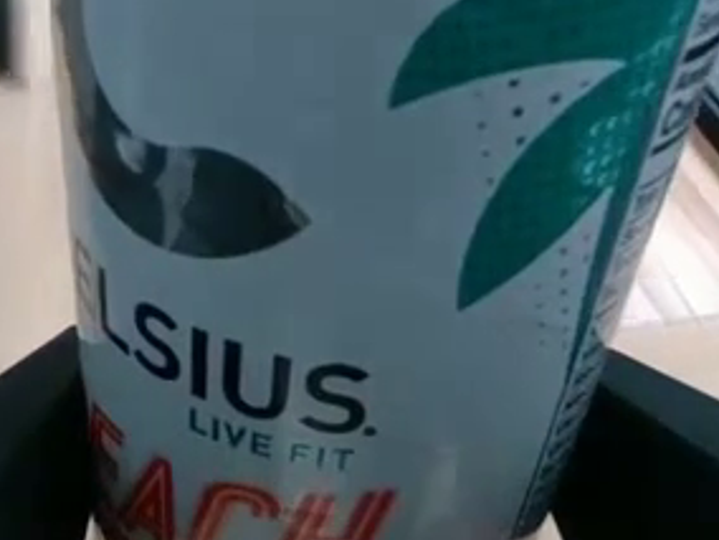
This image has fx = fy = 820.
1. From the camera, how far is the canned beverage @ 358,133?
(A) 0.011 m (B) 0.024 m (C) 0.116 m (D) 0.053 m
D
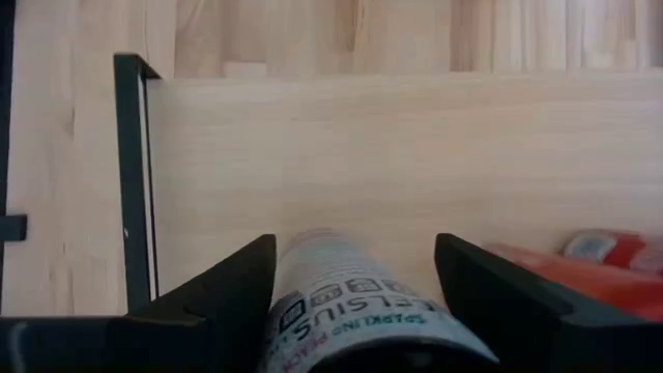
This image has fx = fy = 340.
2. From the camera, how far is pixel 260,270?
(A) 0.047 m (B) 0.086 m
B
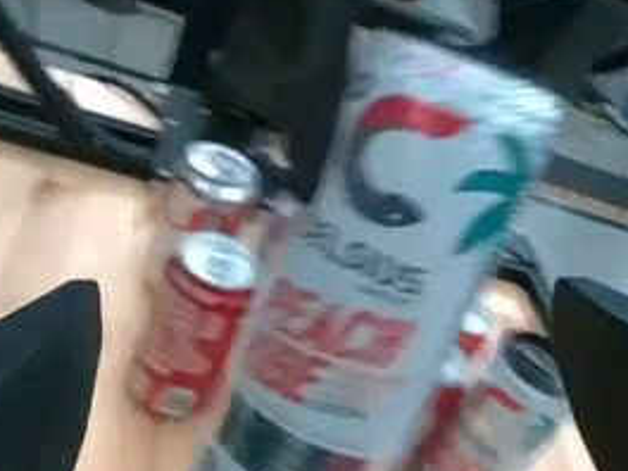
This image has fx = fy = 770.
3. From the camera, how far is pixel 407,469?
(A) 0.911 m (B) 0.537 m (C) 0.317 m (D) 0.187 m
B
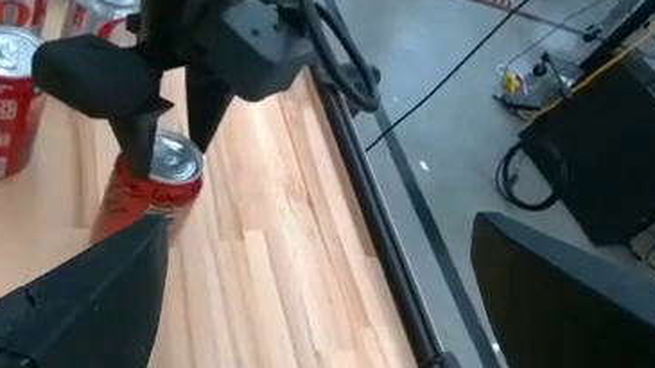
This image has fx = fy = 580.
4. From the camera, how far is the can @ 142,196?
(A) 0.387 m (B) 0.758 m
A
